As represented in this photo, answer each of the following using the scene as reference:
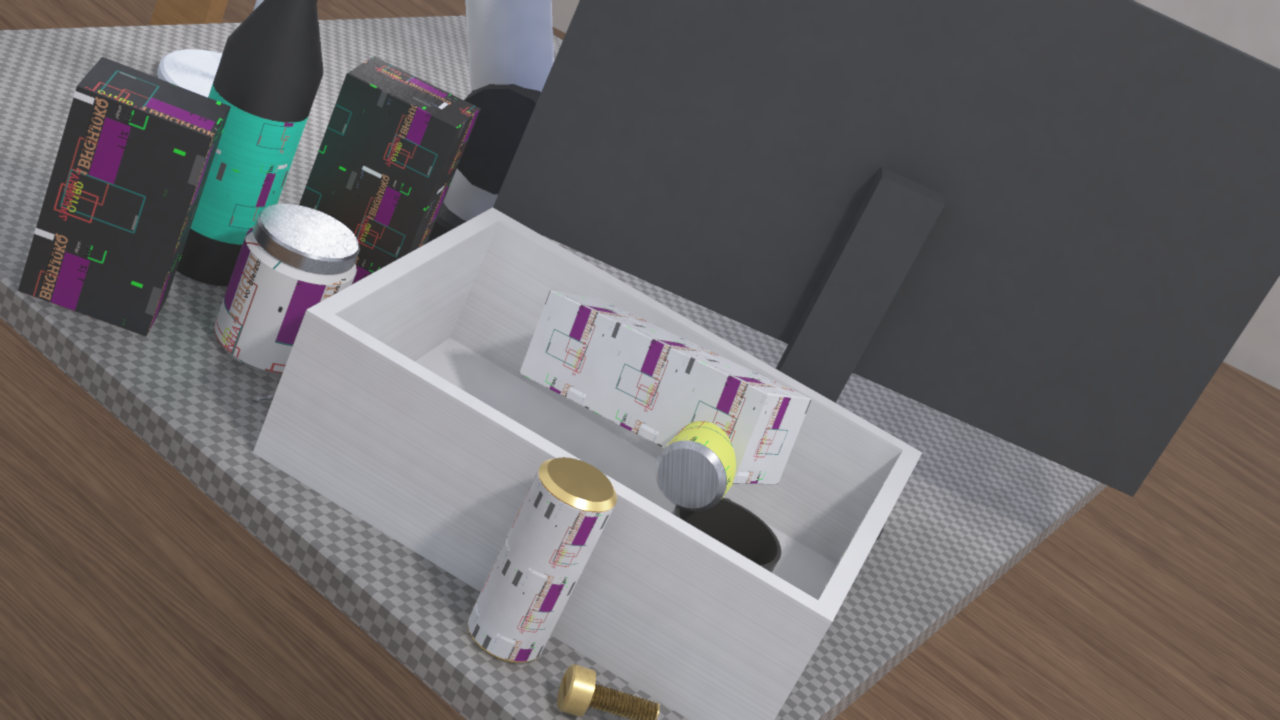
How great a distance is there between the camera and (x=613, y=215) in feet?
4.68

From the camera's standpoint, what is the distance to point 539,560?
1068 mm

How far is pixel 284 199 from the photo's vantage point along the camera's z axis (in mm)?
1541

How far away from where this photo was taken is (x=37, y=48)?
159.6 cm

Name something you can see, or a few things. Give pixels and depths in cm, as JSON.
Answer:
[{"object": "jar", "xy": [282, 282], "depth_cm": 124.2}]

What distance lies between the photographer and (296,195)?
5.110 feet

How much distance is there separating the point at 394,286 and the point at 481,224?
154mm

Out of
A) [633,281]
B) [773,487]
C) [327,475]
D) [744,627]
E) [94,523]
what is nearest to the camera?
[744,627]

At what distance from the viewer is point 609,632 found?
3.730 ft

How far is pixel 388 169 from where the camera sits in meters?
1.40

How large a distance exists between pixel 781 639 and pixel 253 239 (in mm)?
486

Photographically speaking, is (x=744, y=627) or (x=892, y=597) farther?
(x=892, y=597)

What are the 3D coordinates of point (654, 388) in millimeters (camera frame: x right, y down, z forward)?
(10, 21, 1234)

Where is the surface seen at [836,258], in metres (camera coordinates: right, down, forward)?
(0.161, -0.083, 1.404)

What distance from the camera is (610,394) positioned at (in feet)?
4.11

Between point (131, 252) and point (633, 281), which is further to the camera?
point (633, 281)

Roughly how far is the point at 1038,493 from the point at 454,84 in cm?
80.4

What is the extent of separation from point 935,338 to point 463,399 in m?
0.48
